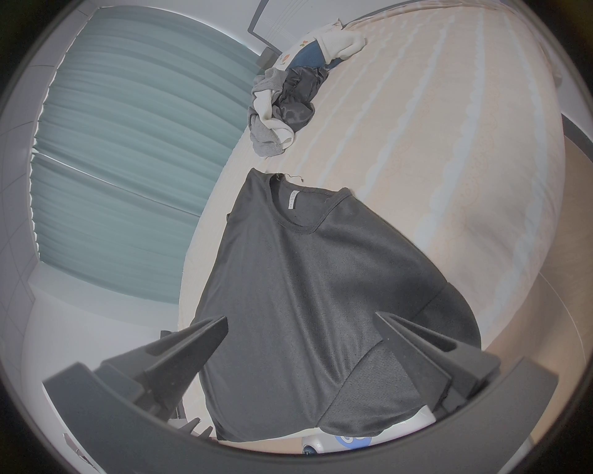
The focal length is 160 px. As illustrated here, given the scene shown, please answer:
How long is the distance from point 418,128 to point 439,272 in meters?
0.15

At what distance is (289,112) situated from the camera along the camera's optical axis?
0.30 metres

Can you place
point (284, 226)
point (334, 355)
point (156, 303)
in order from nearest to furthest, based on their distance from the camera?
point (334, 355) → point (284, 226) → point (156, 303)

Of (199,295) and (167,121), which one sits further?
(167,121)

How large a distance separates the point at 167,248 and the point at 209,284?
1.68 meters

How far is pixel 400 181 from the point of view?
0.431 feet

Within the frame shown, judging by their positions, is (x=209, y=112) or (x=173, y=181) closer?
(x=209, y=112)

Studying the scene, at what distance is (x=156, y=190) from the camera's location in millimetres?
1214

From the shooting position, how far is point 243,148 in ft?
2.46

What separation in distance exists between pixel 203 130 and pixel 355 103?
4.980 feet

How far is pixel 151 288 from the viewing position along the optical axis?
171.6 cm

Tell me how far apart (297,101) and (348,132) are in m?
0.22

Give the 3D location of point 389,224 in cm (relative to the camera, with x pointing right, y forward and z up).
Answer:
(8.4, 13.1, 1.1)

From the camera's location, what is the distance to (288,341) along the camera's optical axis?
168 millimetres

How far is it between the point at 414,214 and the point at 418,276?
0.169 ft

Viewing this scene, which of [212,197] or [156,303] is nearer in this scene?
[212,197]

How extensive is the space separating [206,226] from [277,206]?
29.42 inches

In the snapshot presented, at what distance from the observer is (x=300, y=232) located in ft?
0.70

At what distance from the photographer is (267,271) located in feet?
0.80

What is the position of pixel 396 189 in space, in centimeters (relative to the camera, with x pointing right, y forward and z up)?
(9.5, 13.3, 4.5)

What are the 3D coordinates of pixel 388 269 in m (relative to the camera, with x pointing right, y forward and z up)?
(0.075, 0.117, -0.026)

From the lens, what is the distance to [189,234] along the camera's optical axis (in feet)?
5.34

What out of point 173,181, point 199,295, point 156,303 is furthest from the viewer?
point 156,303
